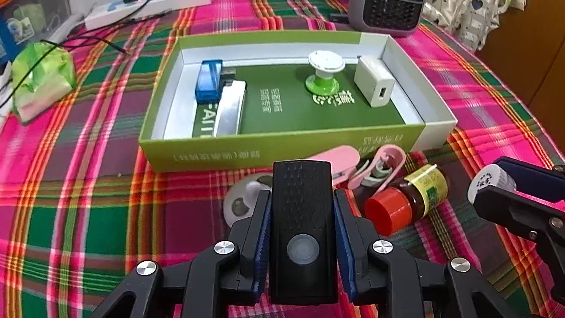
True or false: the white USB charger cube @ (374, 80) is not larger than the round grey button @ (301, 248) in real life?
false

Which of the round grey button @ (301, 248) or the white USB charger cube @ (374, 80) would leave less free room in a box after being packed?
the white USB charger cube

